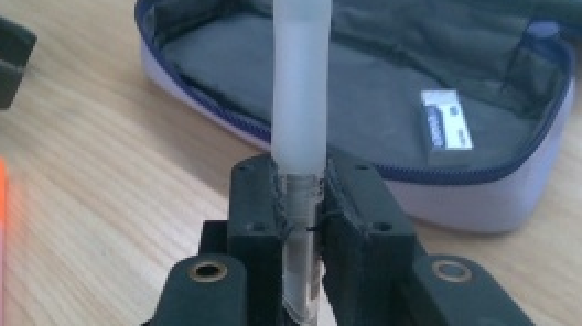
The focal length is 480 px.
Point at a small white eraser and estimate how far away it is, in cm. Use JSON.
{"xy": [446, 120], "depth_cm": 21.9}
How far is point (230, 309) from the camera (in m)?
0.062
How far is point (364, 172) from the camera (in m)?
0.094
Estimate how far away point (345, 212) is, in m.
0.081
